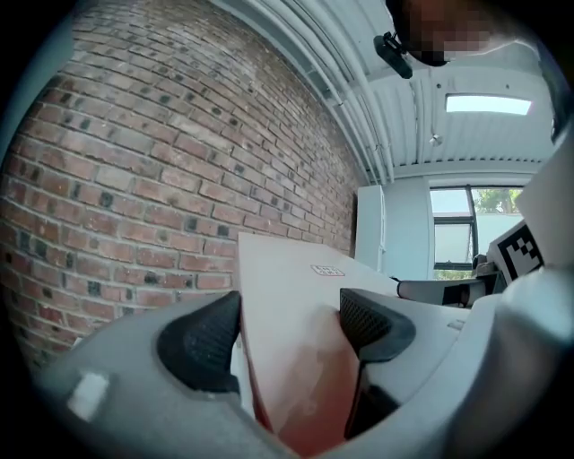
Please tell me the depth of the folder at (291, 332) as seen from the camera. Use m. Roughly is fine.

0.07 meters

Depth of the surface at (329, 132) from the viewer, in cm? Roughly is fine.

105 centimeters

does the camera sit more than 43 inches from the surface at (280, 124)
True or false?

false

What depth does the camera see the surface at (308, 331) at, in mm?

72 millimeters

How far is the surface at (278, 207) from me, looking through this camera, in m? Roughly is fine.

0.61 meters

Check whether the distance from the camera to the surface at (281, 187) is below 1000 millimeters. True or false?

true

